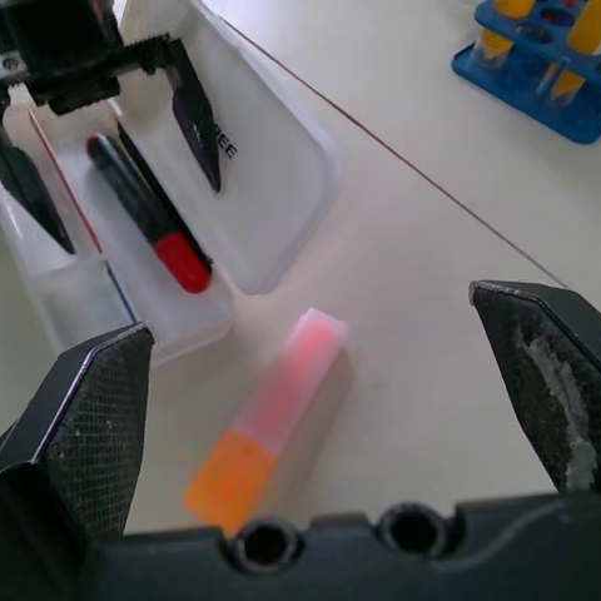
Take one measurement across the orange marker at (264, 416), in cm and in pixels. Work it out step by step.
Actual size ≈ 2.5 cm
Opposite edges: (245, 404), (290, 432)
Size in pixels = √((290 - 245)² + (432 - 404)²) = 53 px
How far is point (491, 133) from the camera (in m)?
0.39
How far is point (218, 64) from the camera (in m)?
0.22
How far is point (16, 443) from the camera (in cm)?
6.3
